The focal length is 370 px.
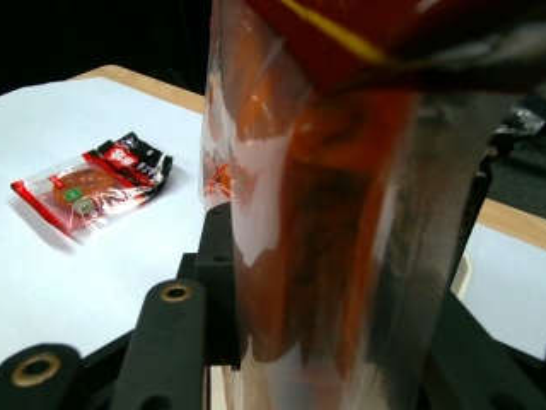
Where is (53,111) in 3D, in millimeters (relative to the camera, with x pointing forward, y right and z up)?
(532, -329, 140)

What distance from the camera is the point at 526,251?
364mm

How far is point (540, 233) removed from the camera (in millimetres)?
407

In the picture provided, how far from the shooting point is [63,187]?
372 mm

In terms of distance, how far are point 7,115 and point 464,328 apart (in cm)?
64.1

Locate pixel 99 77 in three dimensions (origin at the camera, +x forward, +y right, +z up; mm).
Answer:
(630, -305, 224)

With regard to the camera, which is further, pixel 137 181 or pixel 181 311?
pixel 137 181

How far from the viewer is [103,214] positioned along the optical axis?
1.204ft

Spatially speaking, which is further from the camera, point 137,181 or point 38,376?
point 137,181

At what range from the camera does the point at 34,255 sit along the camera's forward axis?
1.084ft

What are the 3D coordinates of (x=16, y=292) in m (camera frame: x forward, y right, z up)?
(0.300, -0.219, -0.075)

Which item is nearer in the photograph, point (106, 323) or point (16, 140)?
point (106, 323)

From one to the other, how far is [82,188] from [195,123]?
0.652 feet

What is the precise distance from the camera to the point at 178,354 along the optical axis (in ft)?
0.19

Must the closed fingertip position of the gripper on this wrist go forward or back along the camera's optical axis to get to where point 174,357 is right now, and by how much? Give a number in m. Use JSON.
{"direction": "back", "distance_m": 0.054}

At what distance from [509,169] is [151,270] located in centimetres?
172.6

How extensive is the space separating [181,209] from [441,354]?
0.35 m

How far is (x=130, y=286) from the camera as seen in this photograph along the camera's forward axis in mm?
312

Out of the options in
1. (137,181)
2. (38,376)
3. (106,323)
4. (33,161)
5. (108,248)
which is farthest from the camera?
(33,161)

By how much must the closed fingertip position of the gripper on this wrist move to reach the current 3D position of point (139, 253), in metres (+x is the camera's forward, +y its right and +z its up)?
(0.226, -0.126, -0.039)

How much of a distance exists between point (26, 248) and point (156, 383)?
35.8 centimetres

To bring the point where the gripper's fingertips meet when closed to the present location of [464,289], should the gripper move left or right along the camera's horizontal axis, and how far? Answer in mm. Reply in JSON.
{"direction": "right", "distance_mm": 160}

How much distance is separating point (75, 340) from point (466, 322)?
28.6cm

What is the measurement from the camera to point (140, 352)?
0.06 metres

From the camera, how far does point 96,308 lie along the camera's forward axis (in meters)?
0.29

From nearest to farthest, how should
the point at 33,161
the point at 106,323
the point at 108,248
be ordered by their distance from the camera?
the point at 106,323
the point at 108,248
the point at 33,161

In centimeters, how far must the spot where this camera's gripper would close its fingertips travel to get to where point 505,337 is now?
27.2
